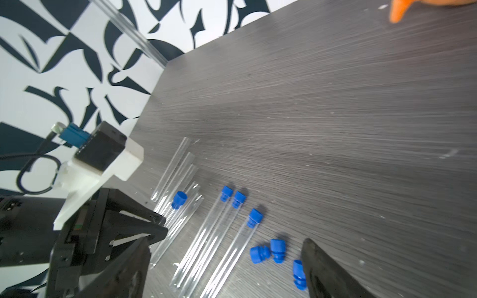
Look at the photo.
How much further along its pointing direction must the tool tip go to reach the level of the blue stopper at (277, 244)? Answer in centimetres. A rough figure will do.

About 6cm along the axis.

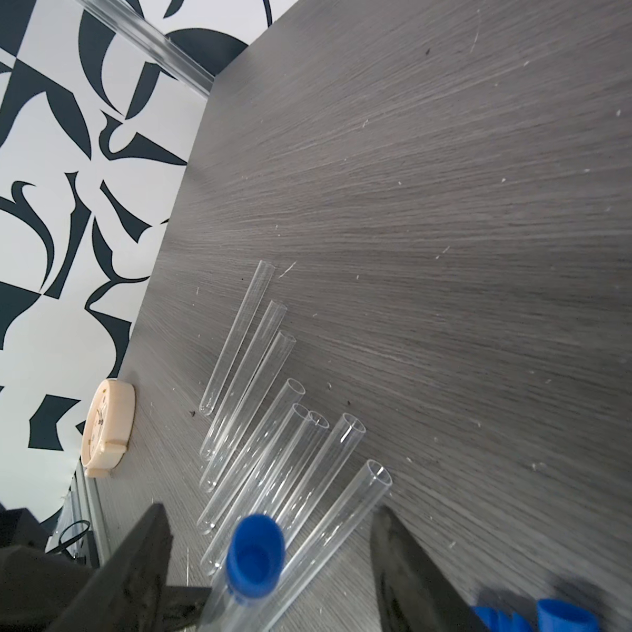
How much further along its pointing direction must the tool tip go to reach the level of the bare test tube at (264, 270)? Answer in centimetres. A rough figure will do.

About 27cm along the axis.

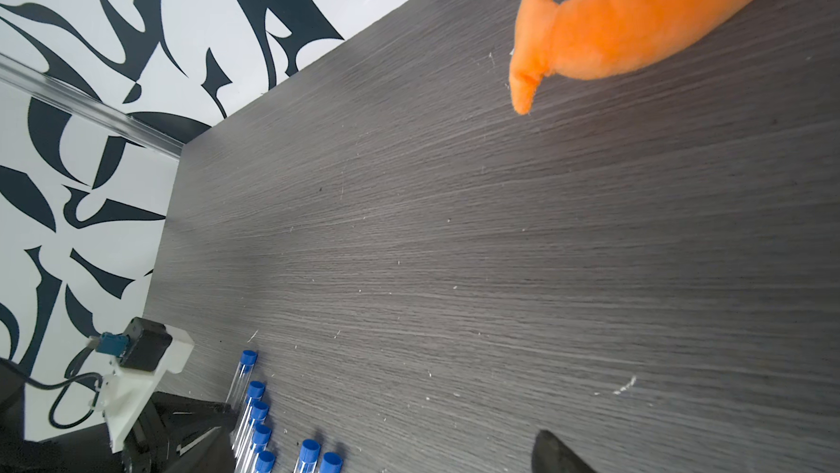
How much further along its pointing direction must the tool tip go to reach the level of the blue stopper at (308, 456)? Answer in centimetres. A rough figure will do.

About 10cm along the axis.

